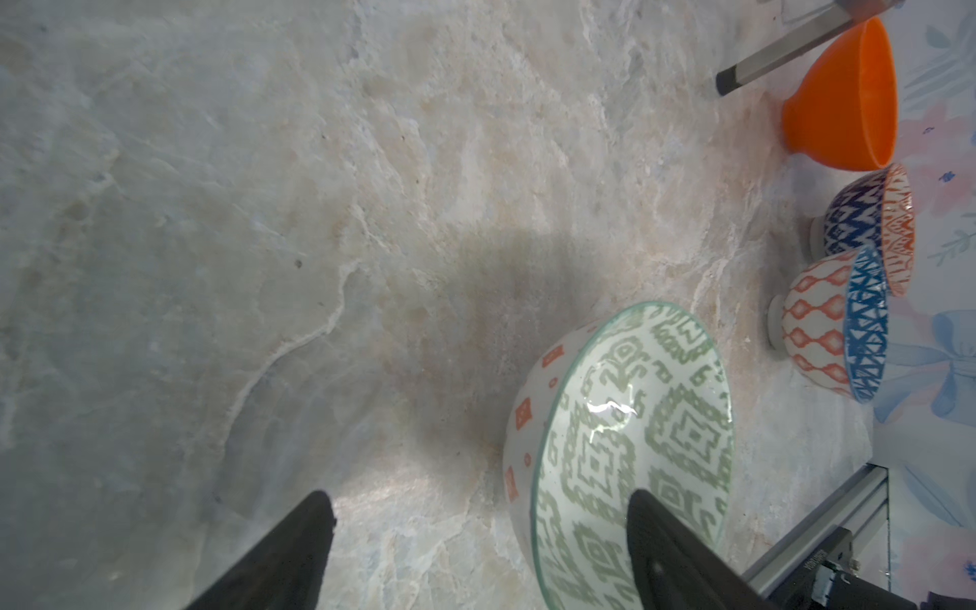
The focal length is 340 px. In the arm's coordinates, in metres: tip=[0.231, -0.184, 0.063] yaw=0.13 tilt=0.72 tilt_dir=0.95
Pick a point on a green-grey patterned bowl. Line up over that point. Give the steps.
Green-grey patterned bowl: pixel (635, 433)
Spot straight below the gripper: (417, 447)
Gap right in the picture ≈ 0.106 m
Gap up in the picture ≈ -0.005 m, after correcting for the viewing angle (in raw pixels, the point is above the landing spot)
Picture right, in the arm's axes = (cos(yaw), sin(yaw)) = (cos(0.13), sin(0.13)) = (0.992, 0.130)
Picture up, in the arm's axes = (-sin(yaw), cos(yaw)) = (-0.130, 0.992)
Move = gap right · picture right + gap up · picture up = 0.106 · (0.992, 0.130) + (-0.005) · (-0.130, 0.992) = (0.106, 0.009) m
New position = tip + move = (0.231, -0.184) + (0.106, 0.009) = (0.337, -0.175) m
Length of the move = √(0.106² + 0.009²) = 0.106 m
Lined up before the move (within 0.02 m)? 0.106 ≥ 0.02, so no
